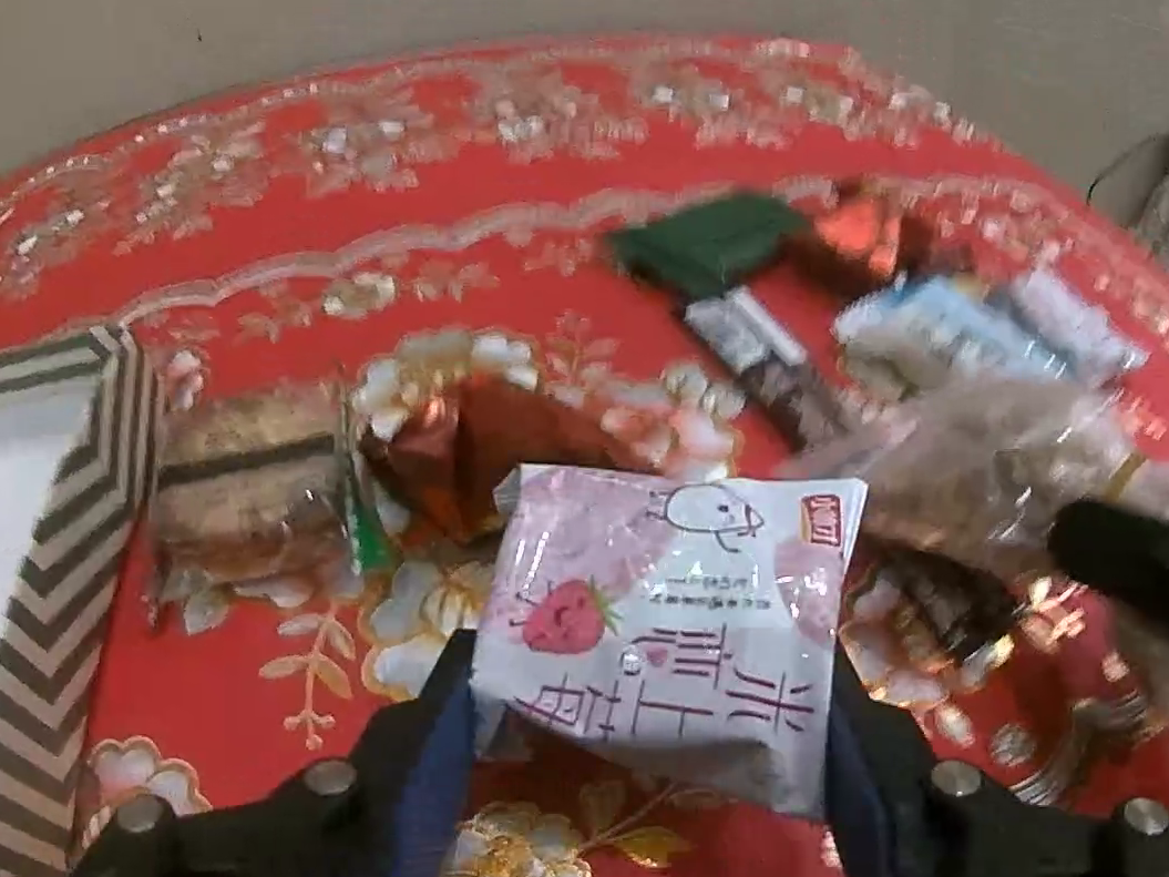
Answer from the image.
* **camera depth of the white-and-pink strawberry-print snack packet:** 0.103 m.
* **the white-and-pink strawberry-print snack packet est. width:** 0.056 m.
